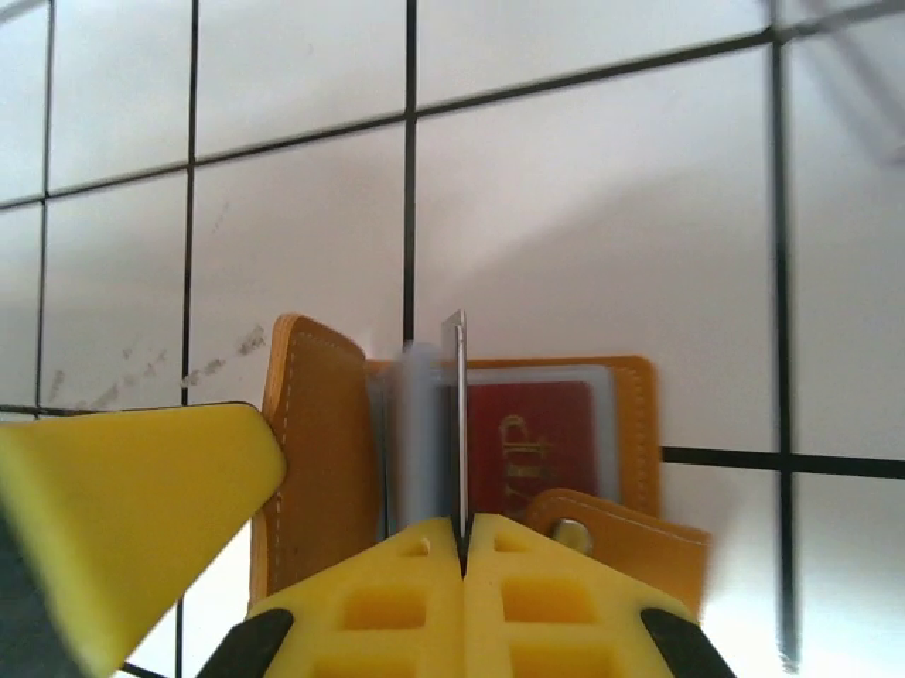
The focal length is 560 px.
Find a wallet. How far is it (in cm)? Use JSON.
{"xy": [321, 519], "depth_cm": 10.9}
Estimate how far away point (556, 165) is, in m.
0.153
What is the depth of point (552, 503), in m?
0.135
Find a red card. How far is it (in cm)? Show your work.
Pixel: (529, 430)
Endpoints: (529, 382), (532, 497)
Apparent size = sqrt((532 - 529)^2 + (497 - 382)^2) = 115 px
Real size ≈ 2.9 cm
Distance = focal length * real size / apparent size = 560 * 2.9 / 115 = 14.1 cm
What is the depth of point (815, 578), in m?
0.123
